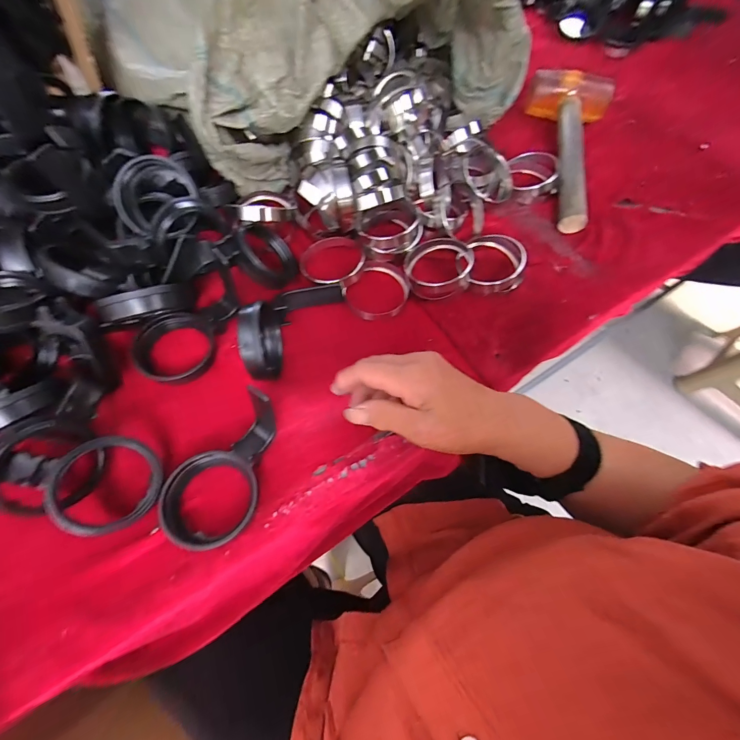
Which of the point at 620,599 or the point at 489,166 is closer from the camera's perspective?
the point at 620,599

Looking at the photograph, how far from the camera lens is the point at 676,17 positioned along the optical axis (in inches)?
25.67

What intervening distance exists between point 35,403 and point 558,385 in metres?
1.307

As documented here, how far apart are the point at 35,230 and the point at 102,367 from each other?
0.129 m

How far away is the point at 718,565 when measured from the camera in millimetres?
167

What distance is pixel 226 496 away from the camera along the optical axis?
28.3cm

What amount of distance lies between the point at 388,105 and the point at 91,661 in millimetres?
580

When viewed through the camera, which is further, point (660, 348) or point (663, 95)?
point (660, 348)

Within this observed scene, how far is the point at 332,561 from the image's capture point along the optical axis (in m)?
0.906

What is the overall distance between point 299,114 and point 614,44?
695mm

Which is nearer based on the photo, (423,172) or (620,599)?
(620,599)

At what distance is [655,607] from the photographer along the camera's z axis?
16.7 centimetres

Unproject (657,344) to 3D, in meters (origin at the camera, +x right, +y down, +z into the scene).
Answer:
(1.030, -0.091, 1.232)

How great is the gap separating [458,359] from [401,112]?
0.303m

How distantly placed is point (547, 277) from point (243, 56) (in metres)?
0.391

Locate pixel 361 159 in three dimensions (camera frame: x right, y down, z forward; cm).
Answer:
(-0.9, -22.6, 36.9)

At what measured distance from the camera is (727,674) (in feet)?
0.458

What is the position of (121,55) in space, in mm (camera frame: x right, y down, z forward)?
(-289, -366, 401)

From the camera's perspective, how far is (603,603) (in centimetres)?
18.0

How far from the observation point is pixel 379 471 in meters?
0.301

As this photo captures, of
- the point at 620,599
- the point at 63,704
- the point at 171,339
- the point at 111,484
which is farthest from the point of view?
the point at 63,704

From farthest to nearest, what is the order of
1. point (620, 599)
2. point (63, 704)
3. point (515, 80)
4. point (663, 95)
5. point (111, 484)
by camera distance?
point (663, 95)
point (515, 80)
point (63, 704)
point (111, 484)
point (620, 599)

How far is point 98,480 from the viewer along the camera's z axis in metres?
0.275
